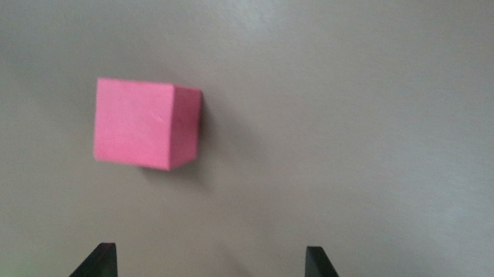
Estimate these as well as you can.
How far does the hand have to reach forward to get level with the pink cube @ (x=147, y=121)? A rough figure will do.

The forward distance from the fingertips along the approach axis to the pink cube @ (x=147, y=121) is 7 cm.

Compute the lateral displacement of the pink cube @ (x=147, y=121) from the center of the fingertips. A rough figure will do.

The sideways correction needed to align the end effector with the pink cube @ (x=147, y=121) is 5 cm left.

